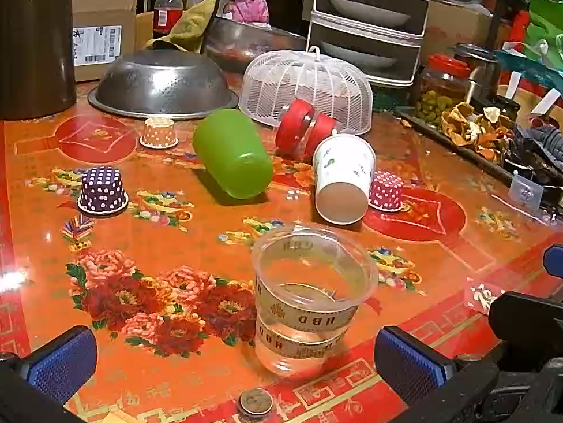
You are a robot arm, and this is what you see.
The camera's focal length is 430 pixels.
- Which way, left or right, should the white paper cup @ column 342, row 180 be dragged across the image to reach the coin?
= left
- Compared to the brown jug, which way vertically is the white paper cup @ column 342, row 180 in the image, down or up?
= down
- To get to the green cup @ column 231, row 154, must the brown jug move right or left in the picture?
= right
- Going by the photo, to move the brown jug to where the red cup @ column 304, row 125 is, would you go right or left?
= right
- On the screen, which way vertically is the coin from the brown jug? Up or down?
= down
- Is the gripper opening of 3.3 cm wide enough to fit around the green cup @ column 231, row 154? Yes or no?
= No
- Considering only width, is the white paper cup @ column 342, row 180 narrow enough to pass between fingers opened to 4.5 cm? Yes or no?
= No
- Keeping the upturned steel colander where it is, which way must the coin be moved to reach it, right or left?
= left
